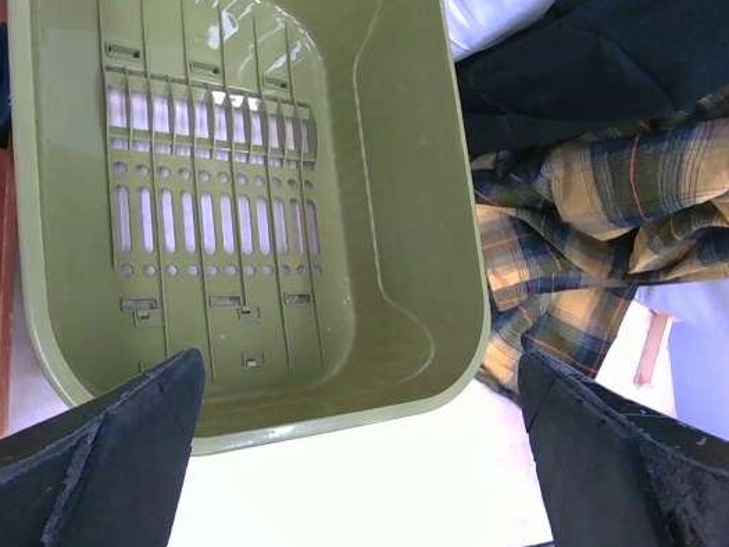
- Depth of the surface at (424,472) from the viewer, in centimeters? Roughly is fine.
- Approx. 52 cm
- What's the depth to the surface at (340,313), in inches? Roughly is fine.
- Approx. 19 in
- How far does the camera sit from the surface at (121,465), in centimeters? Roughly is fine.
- Approx. 10 cm
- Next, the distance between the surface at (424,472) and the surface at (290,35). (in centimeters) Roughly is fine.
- Approx. 43 cm
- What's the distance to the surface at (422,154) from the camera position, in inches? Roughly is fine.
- Approx. 17 in
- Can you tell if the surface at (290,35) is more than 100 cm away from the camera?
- No
